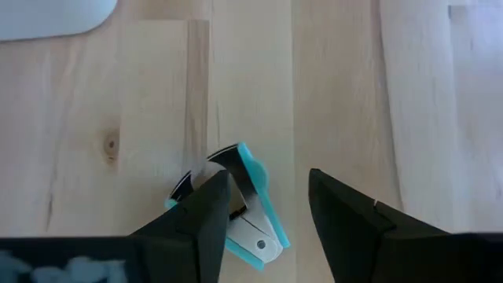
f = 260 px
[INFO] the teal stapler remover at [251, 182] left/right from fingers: Left by 10 mm
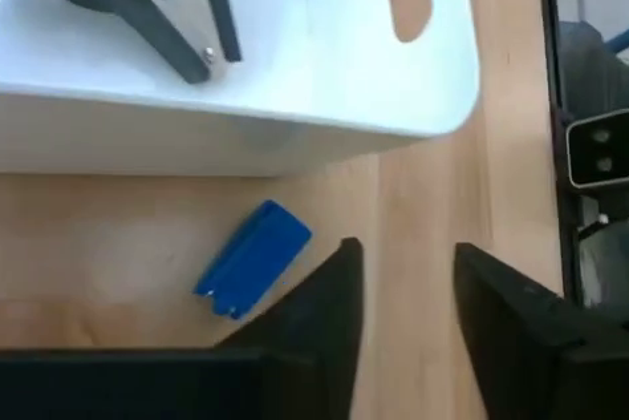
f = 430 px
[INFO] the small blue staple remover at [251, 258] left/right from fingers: Left by 55 mm
